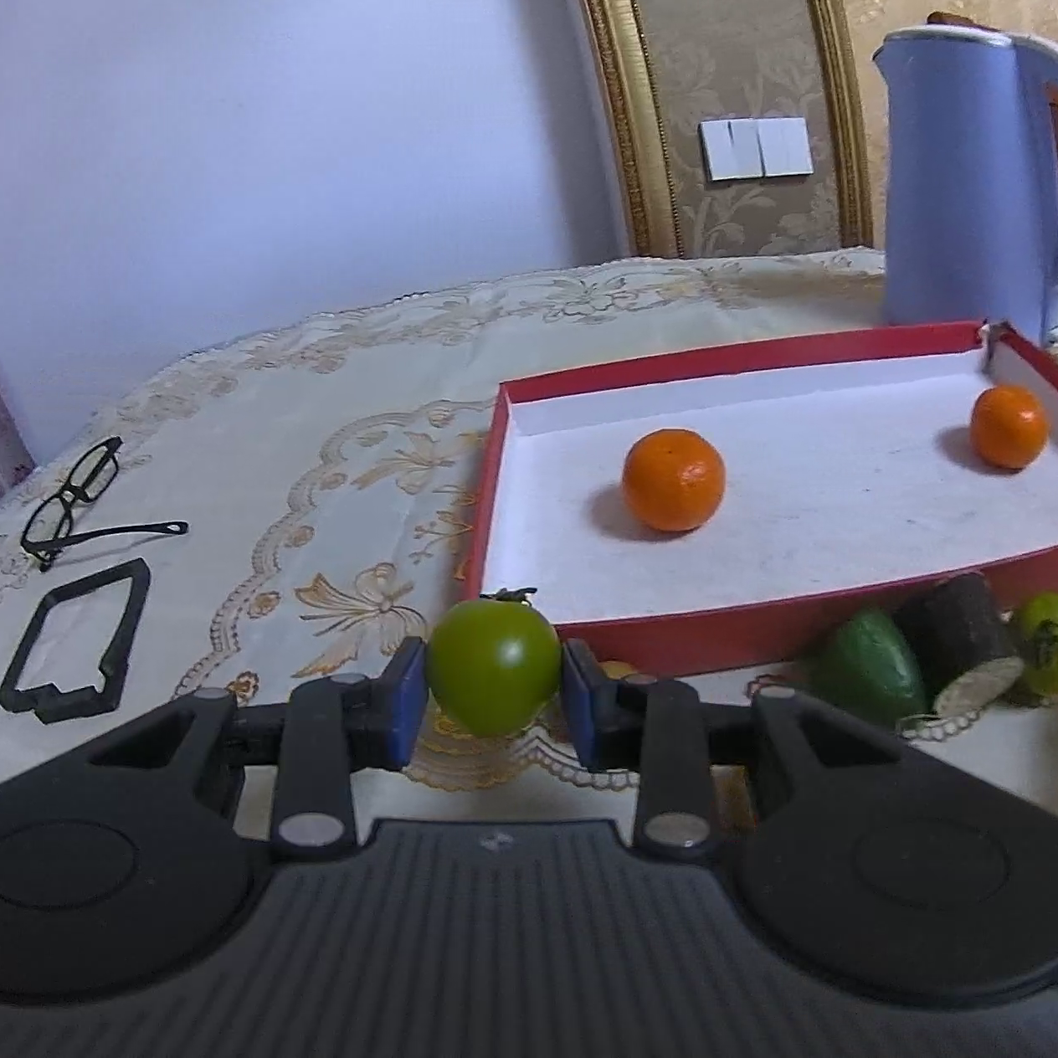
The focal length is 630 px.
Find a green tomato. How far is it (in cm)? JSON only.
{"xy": [495, 678], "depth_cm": 12.9}
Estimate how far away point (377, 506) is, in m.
0.326
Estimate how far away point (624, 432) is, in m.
0.330
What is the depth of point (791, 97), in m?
0.700
